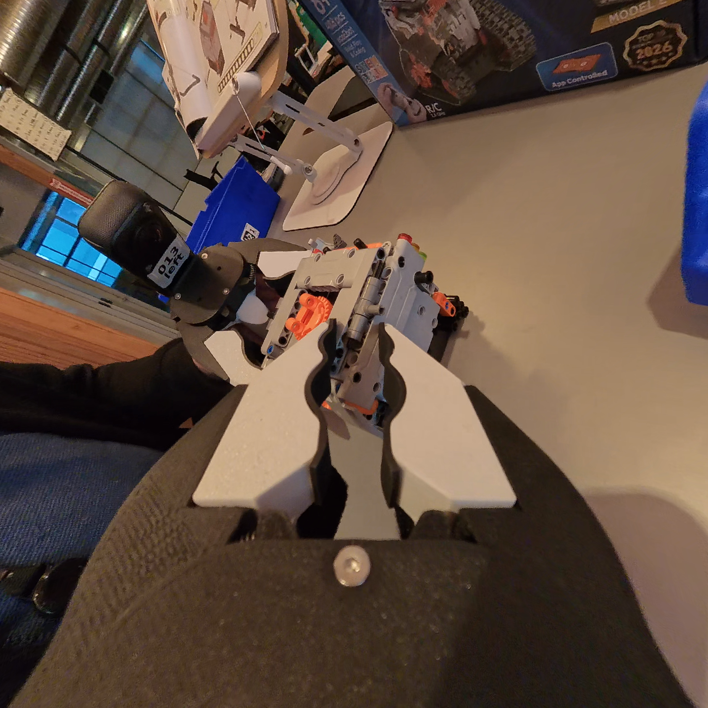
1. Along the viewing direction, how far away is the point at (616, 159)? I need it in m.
around 0.19 metres
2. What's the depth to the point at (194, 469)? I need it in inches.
around 3 inches
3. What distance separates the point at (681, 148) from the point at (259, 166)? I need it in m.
around 4.83 metres
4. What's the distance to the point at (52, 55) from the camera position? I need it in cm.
around 404 centimetres
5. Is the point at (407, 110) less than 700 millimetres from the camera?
yes
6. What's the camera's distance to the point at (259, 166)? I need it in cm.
around 411 centimetres
